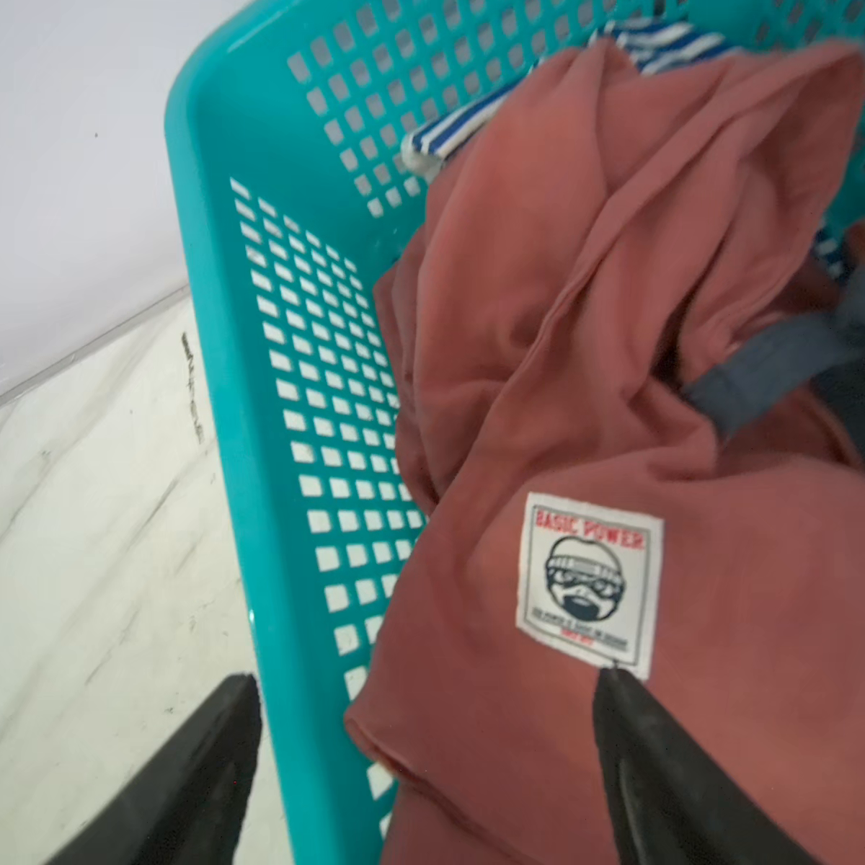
If you covered the half of the photo that doesn't show the part of the cloth at [855, 671], which half would stay visible, left or right?
=> right
Turned upside down by a half turn, would the image show the cloth at [855, 671] in its left half?
=> yes
